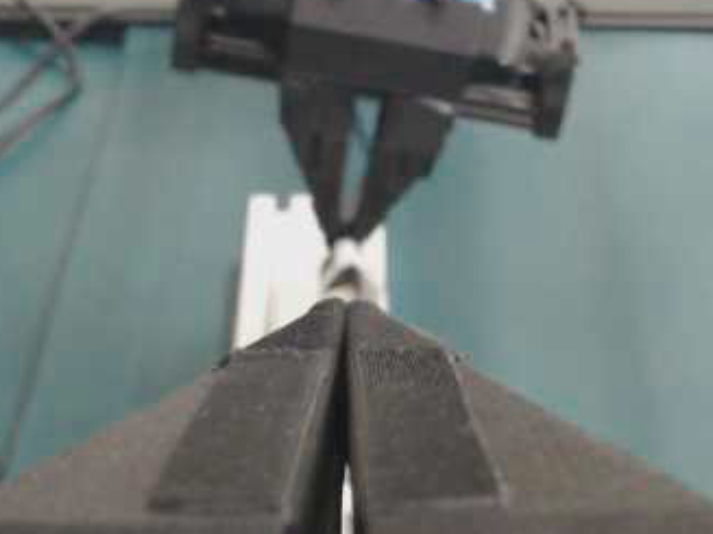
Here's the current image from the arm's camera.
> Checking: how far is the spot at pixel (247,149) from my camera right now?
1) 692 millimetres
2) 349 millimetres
1
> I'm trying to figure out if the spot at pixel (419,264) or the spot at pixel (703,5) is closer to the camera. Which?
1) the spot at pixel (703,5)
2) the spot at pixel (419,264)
2
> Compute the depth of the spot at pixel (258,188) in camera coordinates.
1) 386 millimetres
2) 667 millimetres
2
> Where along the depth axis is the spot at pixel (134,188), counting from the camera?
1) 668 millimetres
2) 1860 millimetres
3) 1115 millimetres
1
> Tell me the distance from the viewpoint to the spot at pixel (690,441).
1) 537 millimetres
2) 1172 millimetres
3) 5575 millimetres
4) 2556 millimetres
1
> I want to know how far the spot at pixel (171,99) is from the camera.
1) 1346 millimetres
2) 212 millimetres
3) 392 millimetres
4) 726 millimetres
4
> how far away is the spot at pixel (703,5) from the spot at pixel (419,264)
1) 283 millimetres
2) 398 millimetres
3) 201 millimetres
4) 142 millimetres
1
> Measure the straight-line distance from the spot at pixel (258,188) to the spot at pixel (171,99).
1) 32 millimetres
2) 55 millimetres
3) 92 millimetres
3
